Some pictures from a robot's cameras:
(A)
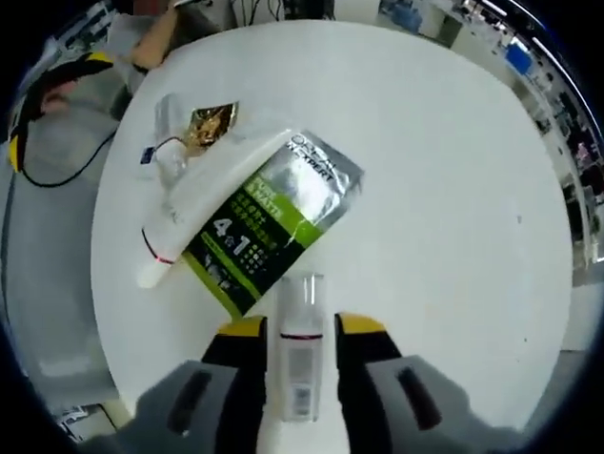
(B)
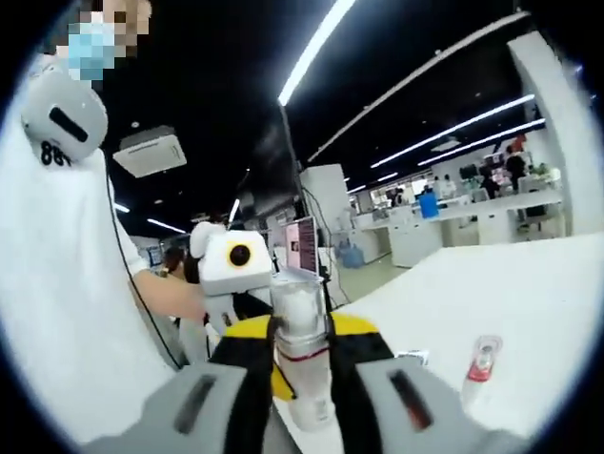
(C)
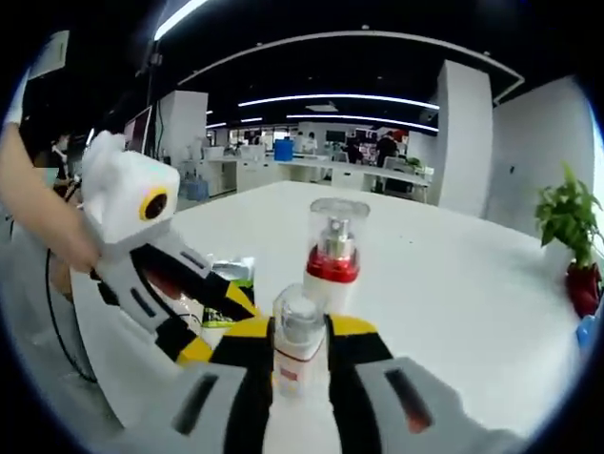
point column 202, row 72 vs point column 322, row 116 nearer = point column 202, row 72
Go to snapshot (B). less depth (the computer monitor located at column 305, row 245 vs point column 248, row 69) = computer monitor located at column 305, row 245
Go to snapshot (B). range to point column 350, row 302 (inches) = 89.7
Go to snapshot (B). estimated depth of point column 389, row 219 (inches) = 133.2
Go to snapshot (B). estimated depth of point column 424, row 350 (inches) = 13.0
